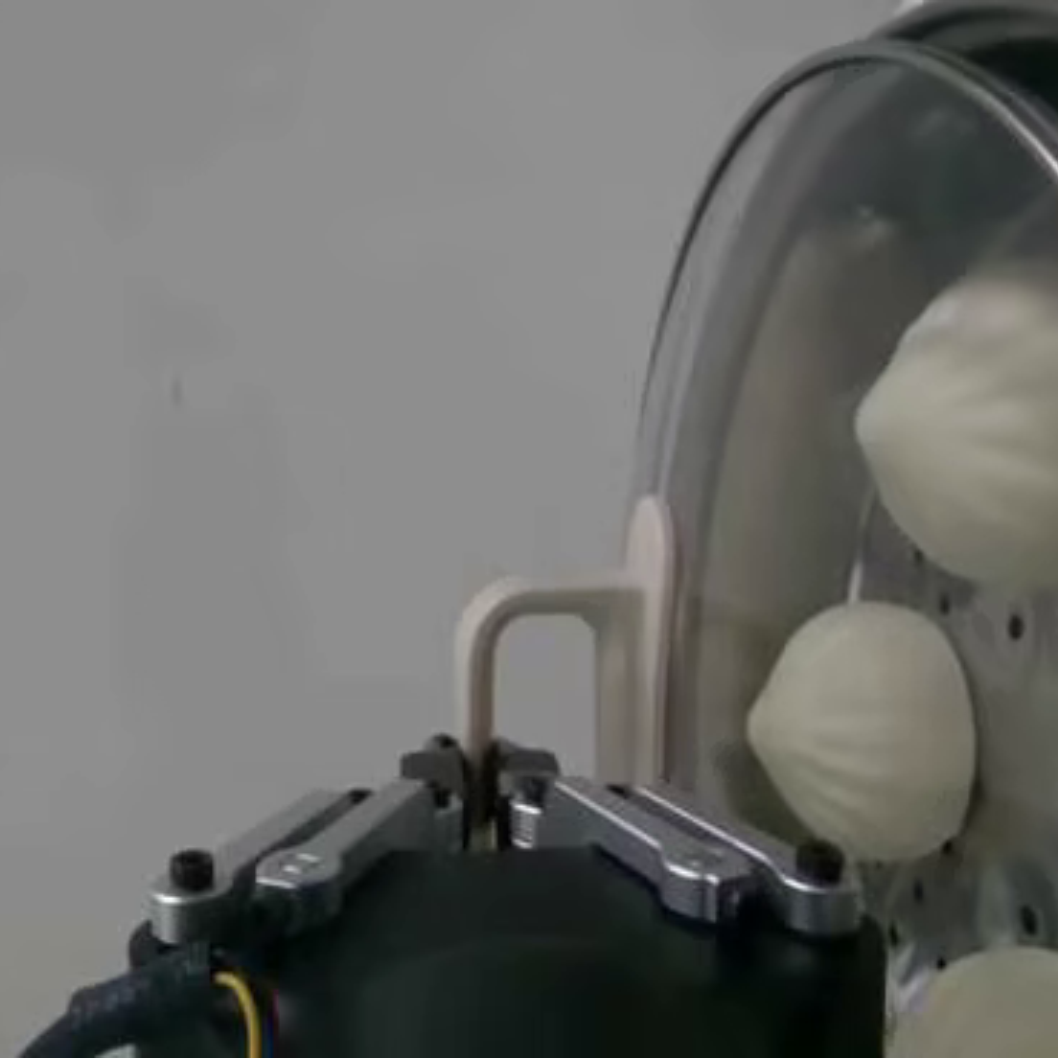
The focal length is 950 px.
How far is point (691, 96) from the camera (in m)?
0.54
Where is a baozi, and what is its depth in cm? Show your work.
Location: (861, 714)
Edge pixels: (861, 605), (861, 858)
Size in the image = 858 − 605 = 253 px
Actual size ≈ 7.4 cm
Distance from the camera = focal length × actual size ÷ size in the image = 950 × 7.4 ÷ 253 = 27.8 cm
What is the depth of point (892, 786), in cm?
26.0
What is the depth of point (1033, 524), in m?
0.20
